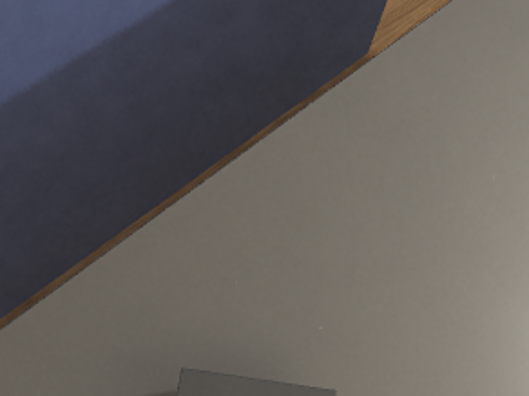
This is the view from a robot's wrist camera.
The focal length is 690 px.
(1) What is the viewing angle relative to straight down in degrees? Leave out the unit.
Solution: 26
